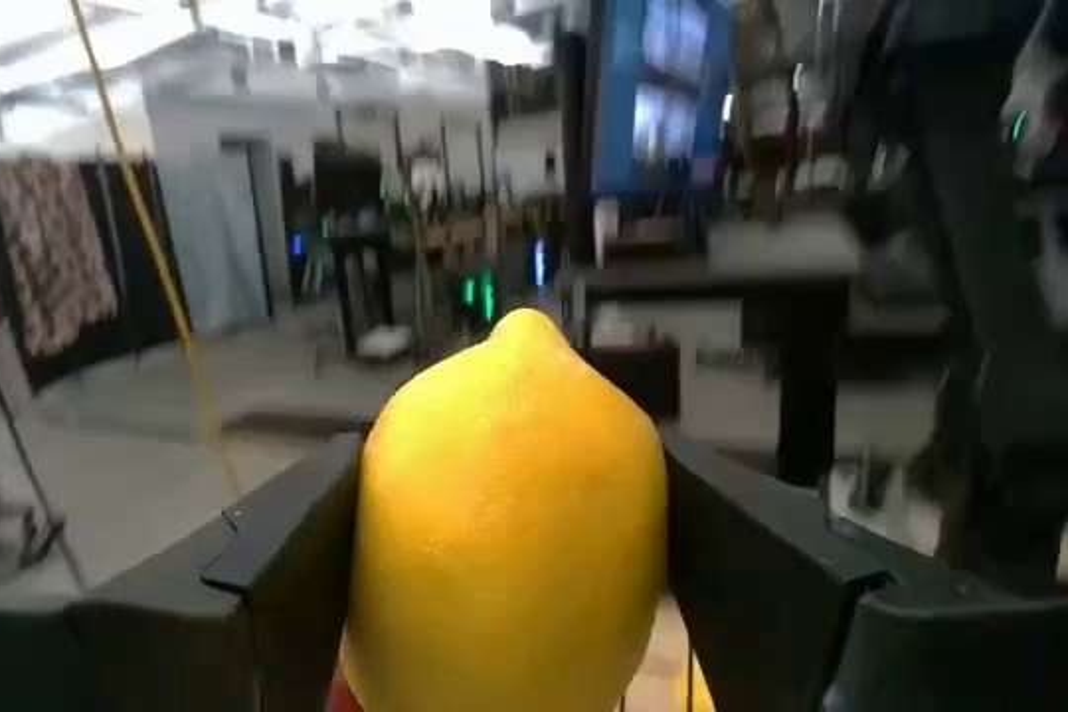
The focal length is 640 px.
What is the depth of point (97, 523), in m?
2.486
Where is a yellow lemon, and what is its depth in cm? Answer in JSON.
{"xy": [511, 574], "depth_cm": 7.6}
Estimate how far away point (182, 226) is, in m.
4.652
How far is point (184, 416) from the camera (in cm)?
359.8
